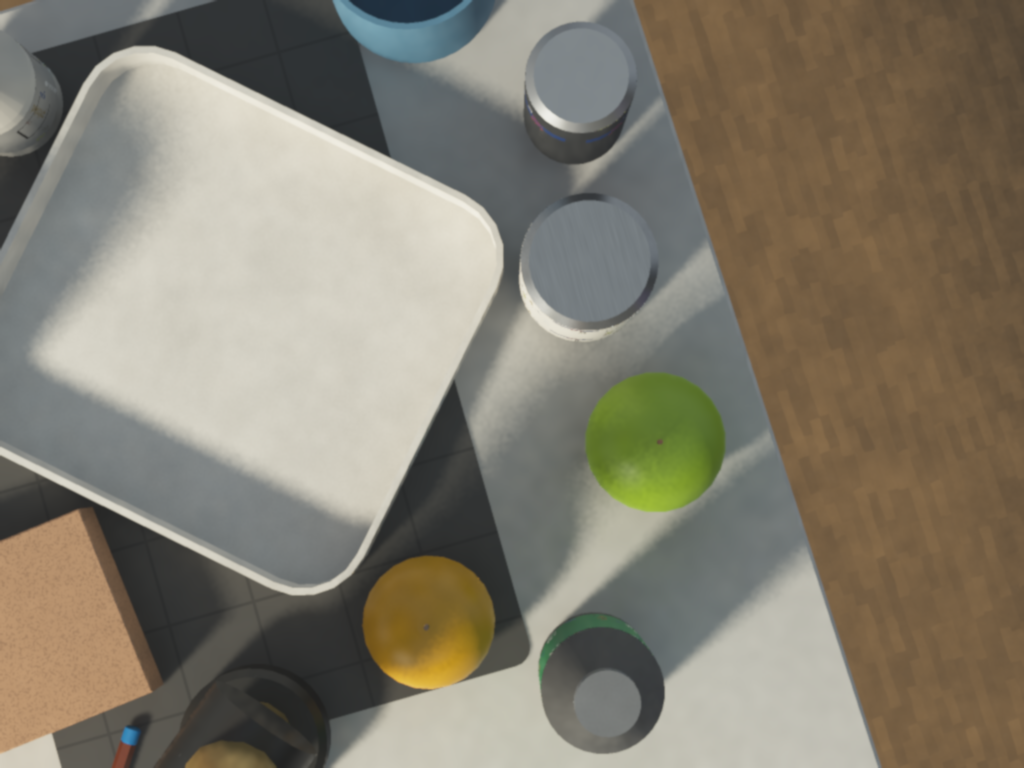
Estimate the true distance between the can located at [578, 92] and the tray located at [233, 319]. Answer in metres. Answer: 0.24 metres.
Give me the range from the camera to the tray located at [233, 319]. Answer in metres. Answer: 1.26 metres.
How far from the camera would you say the bottle located at [600, 683] is, in metres? Answer: 1.08 metres.
Order the can located at [578, 92] and the spot at pixel [929, 21] by distance to the camera: which is closest? Answer: The can located at [578, 92].
Between the bottle located at [600, 683] and the spot at pixel [969, 362], what's the distance, in metres? Answer: 1.14 metres.
Tell me the distance from the viewpoint to the spot at pixel [249, 400]. Answer in metres. Answer: 1.25 metres.
Depth of the spot at pixel [456, 114] from the viewer, in metres? Answer: 1.26 metres.
